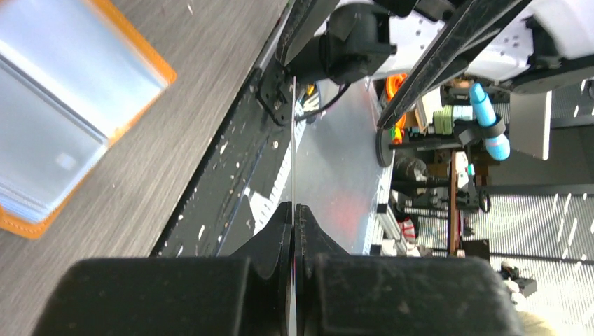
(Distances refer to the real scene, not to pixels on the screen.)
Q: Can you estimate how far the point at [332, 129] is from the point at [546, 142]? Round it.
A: 0.64 metres
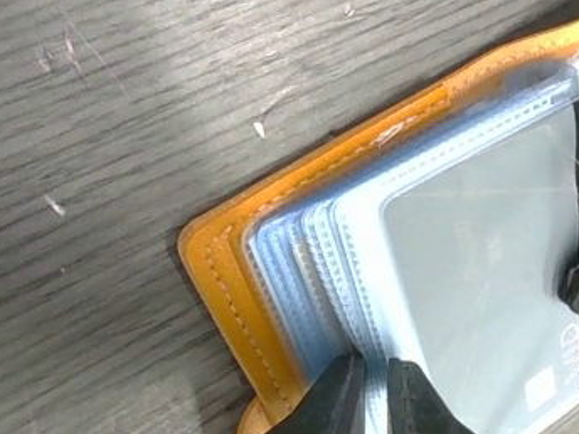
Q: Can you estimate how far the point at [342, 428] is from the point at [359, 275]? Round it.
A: 0.04 metres
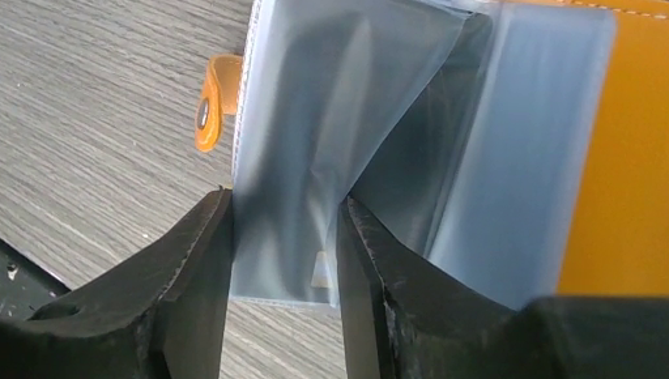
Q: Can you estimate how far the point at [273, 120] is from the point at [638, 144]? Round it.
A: 0.09 metres
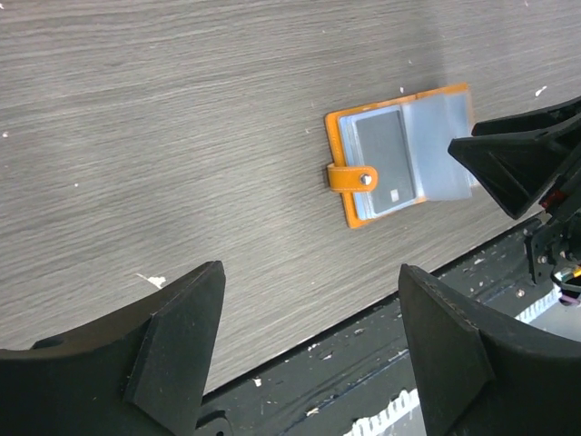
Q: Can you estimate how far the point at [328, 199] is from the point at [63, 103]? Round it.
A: 0.21 metres
